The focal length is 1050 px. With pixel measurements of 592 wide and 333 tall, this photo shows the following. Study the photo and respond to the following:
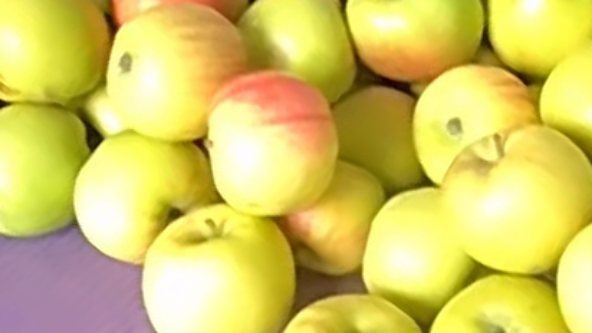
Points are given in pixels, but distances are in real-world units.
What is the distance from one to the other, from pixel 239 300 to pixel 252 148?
0.07 m

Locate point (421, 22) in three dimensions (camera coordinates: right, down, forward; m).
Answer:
(0.061, -0.070, 0.508)

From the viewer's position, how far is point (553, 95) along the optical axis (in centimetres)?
46.9

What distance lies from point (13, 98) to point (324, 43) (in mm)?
158

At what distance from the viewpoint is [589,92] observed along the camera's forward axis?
1.478 feet

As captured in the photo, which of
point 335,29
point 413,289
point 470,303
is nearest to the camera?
point 470,303

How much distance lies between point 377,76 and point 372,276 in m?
0.12

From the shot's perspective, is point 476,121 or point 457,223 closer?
point 457,223

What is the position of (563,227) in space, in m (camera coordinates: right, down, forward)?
(0.108, 0.025, 0.414)

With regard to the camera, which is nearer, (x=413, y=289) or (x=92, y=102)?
(x=413, y=289)

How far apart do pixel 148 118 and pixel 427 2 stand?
14.5 cm

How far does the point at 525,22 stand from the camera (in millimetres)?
516

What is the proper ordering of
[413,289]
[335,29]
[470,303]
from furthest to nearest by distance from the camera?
[335,29] > [413,289] > [470,303]

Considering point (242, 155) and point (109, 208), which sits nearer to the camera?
point (242, 155)

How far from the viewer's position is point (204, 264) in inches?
17.53

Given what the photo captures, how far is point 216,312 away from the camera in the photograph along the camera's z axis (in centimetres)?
45.1

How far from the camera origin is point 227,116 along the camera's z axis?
0.45 m

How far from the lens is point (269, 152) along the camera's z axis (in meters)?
0.44

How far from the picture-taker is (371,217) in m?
0.49

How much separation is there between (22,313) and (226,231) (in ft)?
0.39

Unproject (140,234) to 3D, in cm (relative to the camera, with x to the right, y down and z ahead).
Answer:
(-7.3, 3.2, 49.8)

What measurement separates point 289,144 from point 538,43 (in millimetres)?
152

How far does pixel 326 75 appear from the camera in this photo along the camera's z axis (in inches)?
20.58
